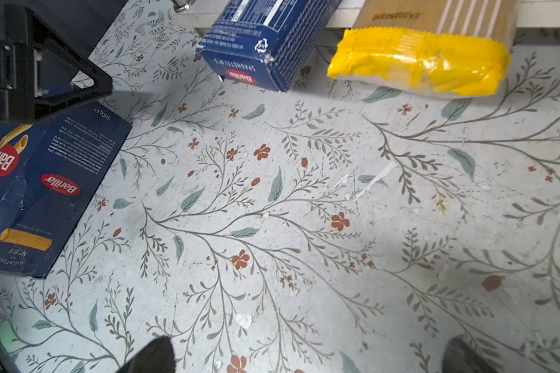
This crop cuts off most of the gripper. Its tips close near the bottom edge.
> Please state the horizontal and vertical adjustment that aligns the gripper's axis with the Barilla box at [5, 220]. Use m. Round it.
Left 0.29 m, down 0.06 m
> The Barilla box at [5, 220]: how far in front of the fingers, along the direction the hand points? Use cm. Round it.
Approx. 17 cm
